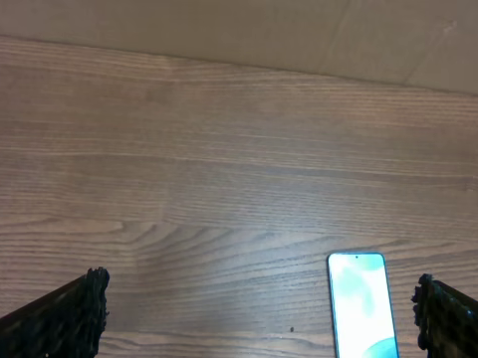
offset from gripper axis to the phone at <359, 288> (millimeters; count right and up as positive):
[116, -227]
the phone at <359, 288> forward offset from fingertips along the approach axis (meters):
0.231
